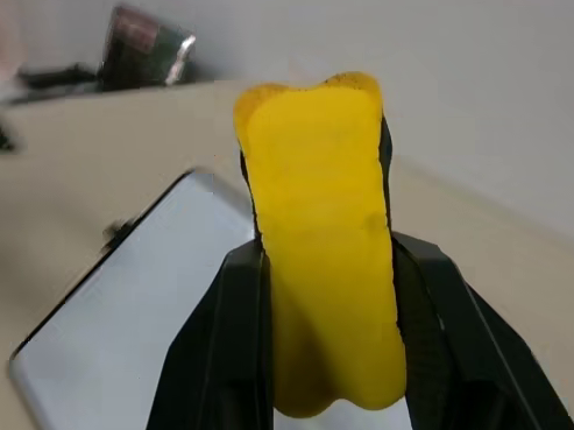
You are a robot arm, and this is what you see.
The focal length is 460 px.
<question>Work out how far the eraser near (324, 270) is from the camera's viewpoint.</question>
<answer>Close to 3.2 inches.</answer>
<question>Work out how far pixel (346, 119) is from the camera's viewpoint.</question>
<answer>Close to 3.4 inches.</answer>
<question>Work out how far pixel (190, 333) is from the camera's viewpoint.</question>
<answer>Close to 2.7 inches.</answer>
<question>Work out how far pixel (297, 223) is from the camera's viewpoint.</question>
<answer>Close to 3.3 inches.</answer>
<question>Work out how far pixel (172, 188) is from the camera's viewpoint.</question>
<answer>Close to 14.2 inches.</answer>
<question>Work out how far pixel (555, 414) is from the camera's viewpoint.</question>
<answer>Close to 2.4 inches.</answer>
